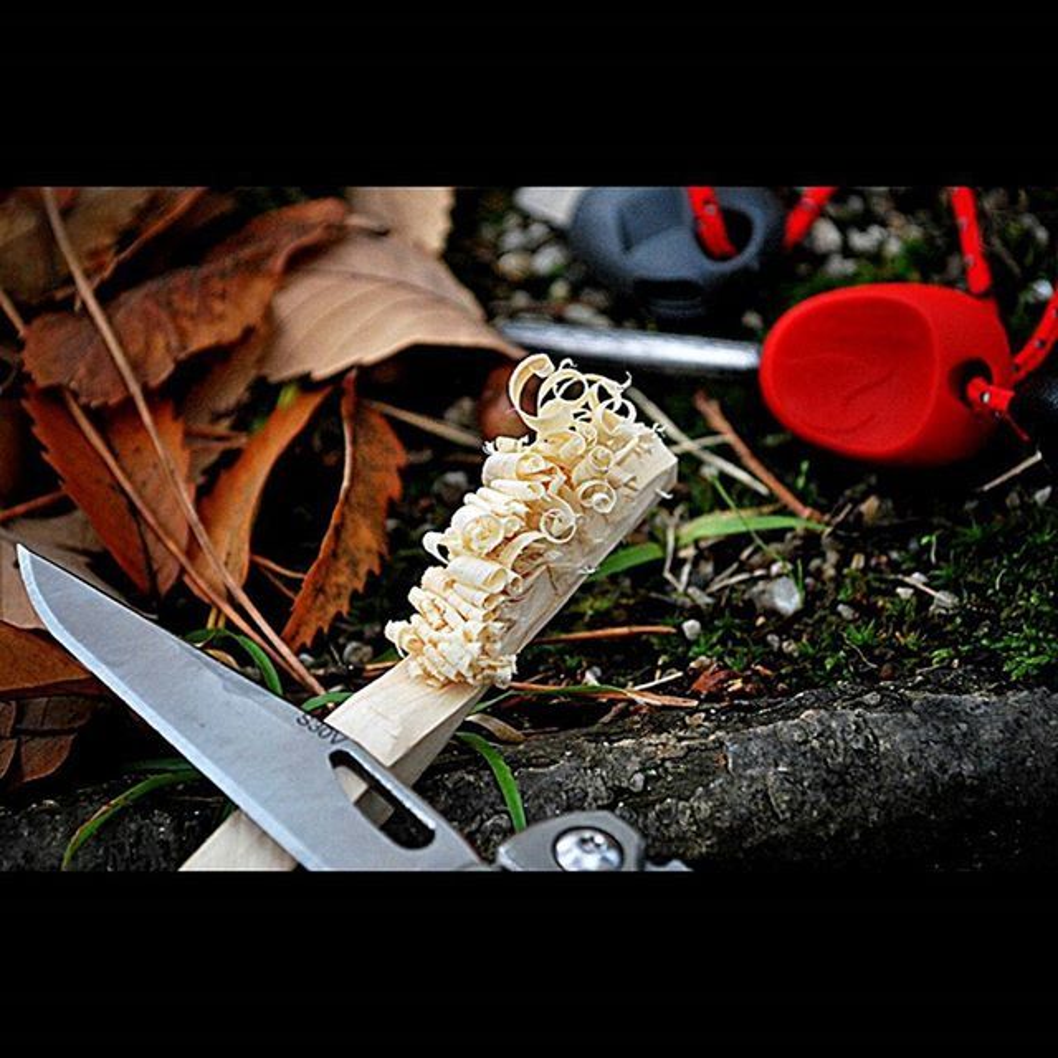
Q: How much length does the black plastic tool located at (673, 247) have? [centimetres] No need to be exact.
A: Best guess, 4 centimetres.
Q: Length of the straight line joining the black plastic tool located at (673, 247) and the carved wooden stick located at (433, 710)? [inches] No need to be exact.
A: That's roughly 5 inches.
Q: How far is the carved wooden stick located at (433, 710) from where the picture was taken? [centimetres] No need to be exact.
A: Somewhere near 26 centimetres.
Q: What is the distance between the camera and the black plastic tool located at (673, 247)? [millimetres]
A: Maybe 348 millimetres.
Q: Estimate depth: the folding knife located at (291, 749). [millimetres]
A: Close to 247 millimetres.
